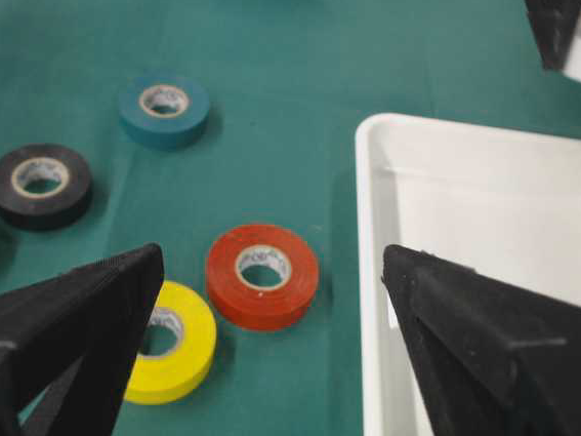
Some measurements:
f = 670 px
the red roll near [262, 274]-to-spot at pixel [308, 26] depth gap - 19 centimetres
depth gap the spot at pixel [73, 414] vs the spot at pixel [482, 352] - 2 centimetres
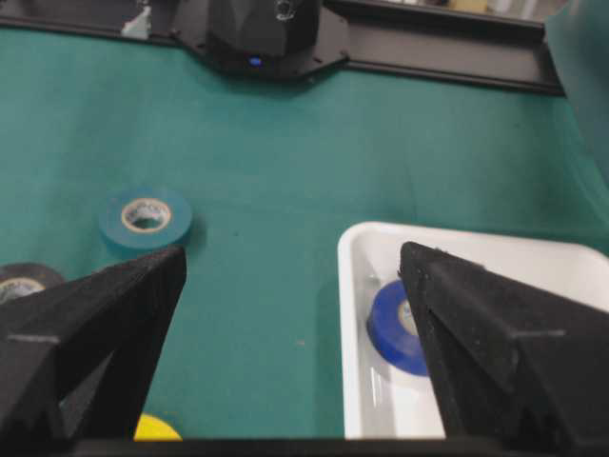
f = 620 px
the spot at pixel [42, 354]-to-black roll near [19, 282] depth gap - 33 centimetres
depth gap the blue roll near [390, 328] vs the spot at pixel [121, 287] - 30 centimetres
